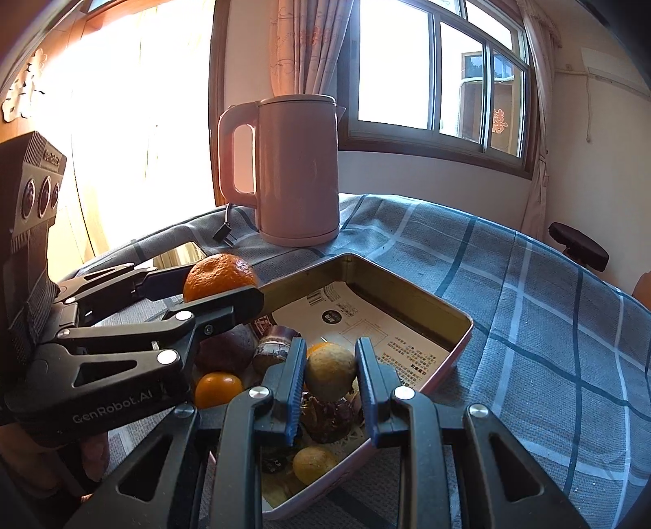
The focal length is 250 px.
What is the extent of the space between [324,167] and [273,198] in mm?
89

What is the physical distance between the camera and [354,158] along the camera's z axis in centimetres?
106.5

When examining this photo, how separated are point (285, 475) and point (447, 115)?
1724 millimetres

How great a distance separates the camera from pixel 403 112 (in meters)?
1.099

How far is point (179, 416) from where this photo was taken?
0.200ft

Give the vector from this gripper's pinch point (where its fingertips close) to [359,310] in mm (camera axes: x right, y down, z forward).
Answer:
(30, -6, 124)

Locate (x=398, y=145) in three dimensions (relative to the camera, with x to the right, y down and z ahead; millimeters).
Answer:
(351, -677, 1089)

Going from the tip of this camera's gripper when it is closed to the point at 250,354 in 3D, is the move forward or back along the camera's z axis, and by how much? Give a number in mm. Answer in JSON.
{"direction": "forward", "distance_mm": 37}

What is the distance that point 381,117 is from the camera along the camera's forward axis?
1082 mm

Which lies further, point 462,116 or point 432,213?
point 462,116

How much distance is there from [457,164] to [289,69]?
1099 millimetres

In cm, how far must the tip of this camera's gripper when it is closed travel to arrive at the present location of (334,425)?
4.4

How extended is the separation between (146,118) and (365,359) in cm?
147.7

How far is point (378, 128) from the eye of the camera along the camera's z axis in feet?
3.499

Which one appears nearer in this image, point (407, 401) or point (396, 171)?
point (407, 401)

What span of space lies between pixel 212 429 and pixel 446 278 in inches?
12.27

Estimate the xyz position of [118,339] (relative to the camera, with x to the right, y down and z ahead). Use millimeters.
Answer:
(-81, 23, 69)

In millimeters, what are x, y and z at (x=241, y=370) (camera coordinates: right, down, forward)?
(-62, 64, 161)

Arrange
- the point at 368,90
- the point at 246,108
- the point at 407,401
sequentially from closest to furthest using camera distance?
1. the point at 407,401
2. the point at 246,108
3. the point at 368,90

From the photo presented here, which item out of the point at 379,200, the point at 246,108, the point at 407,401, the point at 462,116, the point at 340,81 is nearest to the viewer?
the point at 407,401

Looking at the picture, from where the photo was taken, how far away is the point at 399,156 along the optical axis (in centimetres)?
112.5

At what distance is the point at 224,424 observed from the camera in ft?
0.203

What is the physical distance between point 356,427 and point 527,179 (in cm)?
238.6

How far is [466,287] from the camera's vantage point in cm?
28.8

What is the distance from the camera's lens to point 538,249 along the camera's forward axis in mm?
281

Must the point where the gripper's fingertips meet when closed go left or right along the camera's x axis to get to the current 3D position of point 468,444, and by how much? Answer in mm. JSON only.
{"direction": "right", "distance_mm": 41}

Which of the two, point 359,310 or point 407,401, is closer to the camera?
point 407,401
